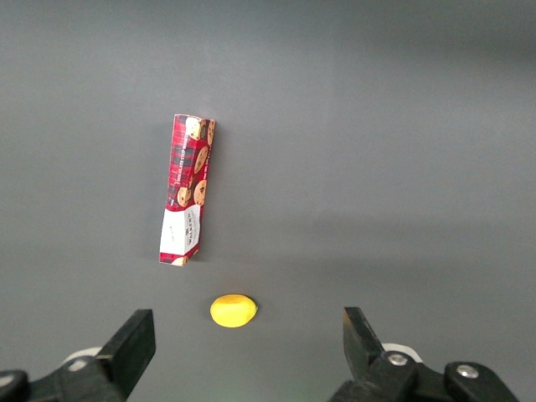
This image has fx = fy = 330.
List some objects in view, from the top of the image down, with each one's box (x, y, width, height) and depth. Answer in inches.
red cookie box: [159, 114, 56, 151]; 18.4 in
yellow lemon: [210, 294, 48, 33]; 22.4 in

